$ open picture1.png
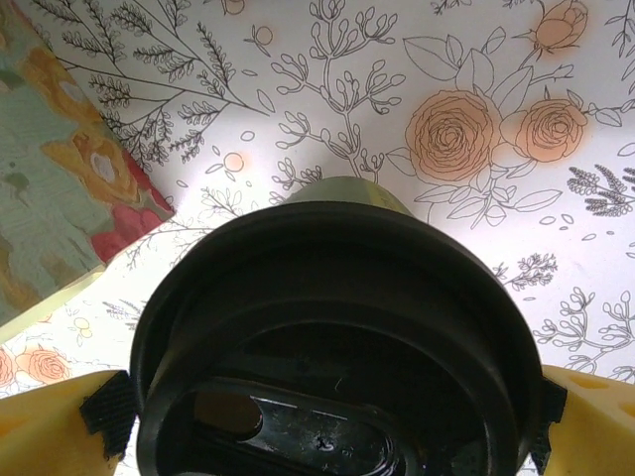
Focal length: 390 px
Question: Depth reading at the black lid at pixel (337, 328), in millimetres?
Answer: ~65 millimetres

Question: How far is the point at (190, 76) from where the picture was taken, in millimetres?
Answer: ~167 millimetres

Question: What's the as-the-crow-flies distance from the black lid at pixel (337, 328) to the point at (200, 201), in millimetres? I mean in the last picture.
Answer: ~139 millimetres

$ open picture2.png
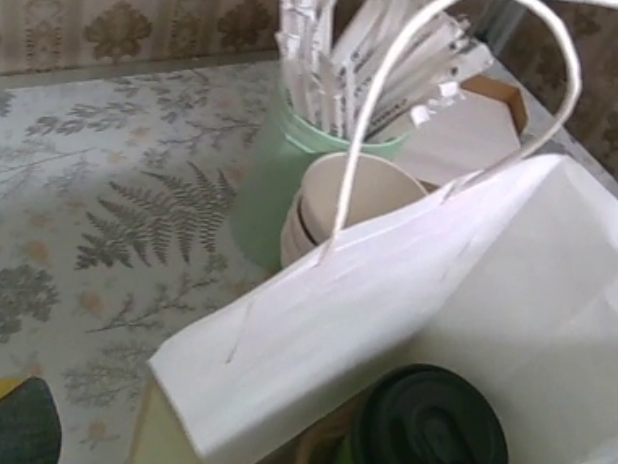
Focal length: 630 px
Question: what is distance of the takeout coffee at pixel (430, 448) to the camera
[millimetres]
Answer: ~334 millimetres

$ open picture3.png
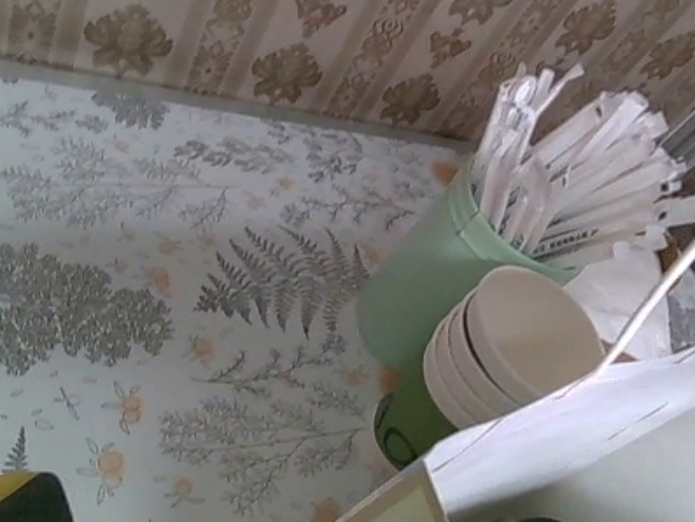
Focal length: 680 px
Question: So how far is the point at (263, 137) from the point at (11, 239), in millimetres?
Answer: ~234 millimetres

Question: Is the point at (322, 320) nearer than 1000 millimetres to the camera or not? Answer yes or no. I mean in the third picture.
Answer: Yes

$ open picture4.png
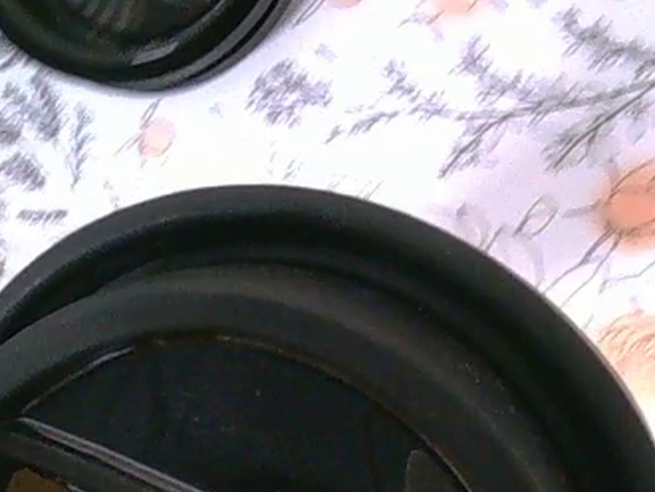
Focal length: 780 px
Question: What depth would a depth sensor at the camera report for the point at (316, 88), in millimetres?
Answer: ~212 millimetres

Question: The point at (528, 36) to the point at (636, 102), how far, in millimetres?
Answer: ~30 millimetres

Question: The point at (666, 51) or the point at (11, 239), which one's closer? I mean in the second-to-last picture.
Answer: The point at (11, 239)

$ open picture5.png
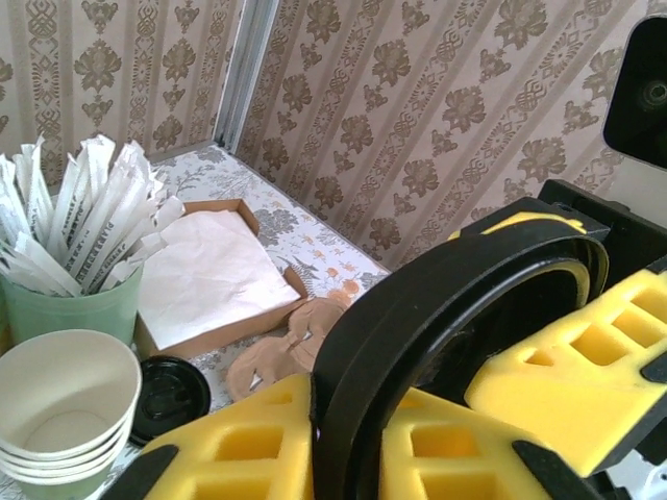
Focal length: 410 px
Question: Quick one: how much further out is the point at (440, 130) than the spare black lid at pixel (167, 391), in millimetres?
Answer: ~243 millimetres

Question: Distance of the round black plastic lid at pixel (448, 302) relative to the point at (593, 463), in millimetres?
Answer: ~68 millimetres

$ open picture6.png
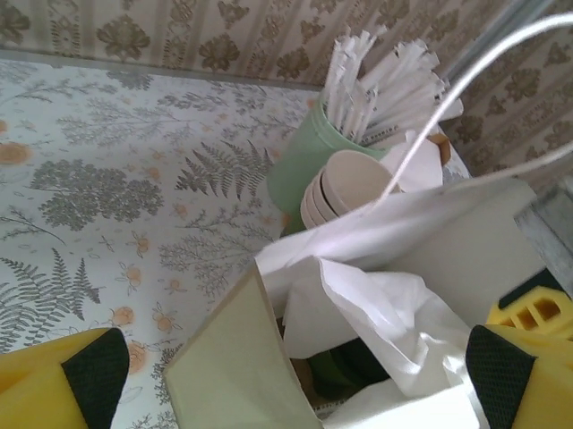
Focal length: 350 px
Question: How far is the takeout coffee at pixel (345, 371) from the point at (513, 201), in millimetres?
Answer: ~180 millimetres

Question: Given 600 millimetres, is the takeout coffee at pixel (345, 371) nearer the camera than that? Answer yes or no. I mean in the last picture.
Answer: Yes

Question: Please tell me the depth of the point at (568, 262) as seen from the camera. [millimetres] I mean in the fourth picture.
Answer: ~196 millimetres

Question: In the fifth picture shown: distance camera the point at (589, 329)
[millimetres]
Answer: ~101 millimetres

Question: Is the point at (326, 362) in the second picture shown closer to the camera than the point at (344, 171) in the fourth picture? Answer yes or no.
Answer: No

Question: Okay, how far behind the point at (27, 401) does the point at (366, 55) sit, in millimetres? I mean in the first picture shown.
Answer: ~87 millimetres

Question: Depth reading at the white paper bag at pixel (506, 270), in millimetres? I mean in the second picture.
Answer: ~331 millimetres

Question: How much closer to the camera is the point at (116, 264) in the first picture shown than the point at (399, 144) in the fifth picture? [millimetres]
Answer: 506 millimetres

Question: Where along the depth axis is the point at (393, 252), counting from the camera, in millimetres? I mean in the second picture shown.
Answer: ~259 millimetres

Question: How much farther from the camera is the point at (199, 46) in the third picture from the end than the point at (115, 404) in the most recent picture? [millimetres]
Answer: 99 millimetres

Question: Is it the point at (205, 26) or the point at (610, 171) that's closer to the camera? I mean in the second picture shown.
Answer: The point at (205, 26)

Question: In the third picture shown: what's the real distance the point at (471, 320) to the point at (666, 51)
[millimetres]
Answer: ~553 millimetres

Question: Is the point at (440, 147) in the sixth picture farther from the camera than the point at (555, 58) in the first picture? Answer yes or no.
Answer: Yes

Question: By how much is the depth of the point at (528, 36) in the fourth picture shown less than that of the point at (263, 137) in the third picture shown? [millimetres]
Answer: 405 millimetres

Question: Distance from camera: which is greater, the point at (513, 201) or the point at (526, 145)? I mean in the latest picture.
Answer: The point at (526, 145)

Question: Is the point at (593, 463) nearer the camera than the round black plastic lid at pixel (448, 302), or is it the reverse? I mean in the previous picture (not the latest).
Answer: The round black plastic lid at pixel (448, 302)

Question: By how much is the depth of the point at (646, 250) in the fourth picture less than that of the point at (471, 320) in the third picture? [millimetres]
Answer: 174 millimetres

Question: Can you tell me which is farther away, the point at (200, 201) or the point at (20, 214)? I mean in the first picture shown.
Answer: The point at (200, 201)

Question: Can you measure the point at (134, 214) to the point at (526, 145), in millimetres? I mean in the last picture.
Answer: ~760 millimetres

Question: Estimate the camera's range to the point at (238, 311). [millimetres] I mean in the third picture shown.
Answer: ~488 millimetres

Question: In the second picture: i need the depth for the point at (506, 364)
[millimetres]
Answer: ~353 millimetres

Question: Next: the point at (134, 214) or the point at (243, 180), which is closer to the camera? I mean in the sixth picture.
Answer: The point at (134, 214)

